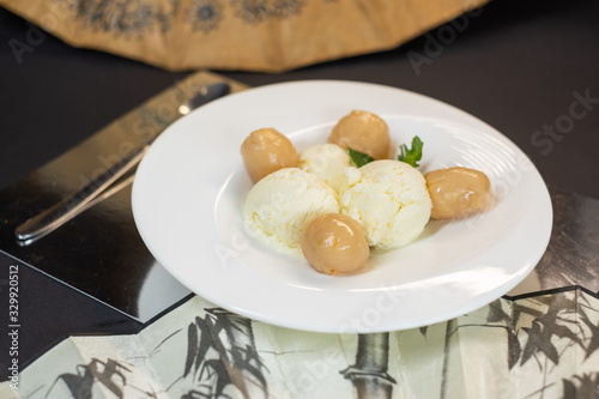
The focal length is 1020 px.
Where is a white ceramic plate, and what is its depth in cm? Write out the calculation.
Position in the image: (392, 278)
Edges: (133, 195), (550, 231)
Apparent span = sqrt((550 - 133)^2 + (231 - 195)^2) = 419 px
True span: about 26.0 cm
Distance from the camera = focal length * true span / apparent span = 1020 * 26.0 / 419 = 63.3 cm
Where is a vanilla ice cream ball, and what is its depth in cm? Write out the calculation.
Position in the image: (286, 207)
Edges: (247, 230), (325, 183)
Apparent span = sqrt((325 - 247)^2 + (230 - 183)^2) = 91 px
True span: about 5.7 cm
Distance from the camera = focal length * true span / apparent span = 1020 * 5.7 / 91 = 63.9 cm
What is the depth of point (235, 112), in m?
0.75
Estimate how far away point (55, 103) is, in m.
0.93
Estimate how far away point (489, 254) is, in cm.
60.5
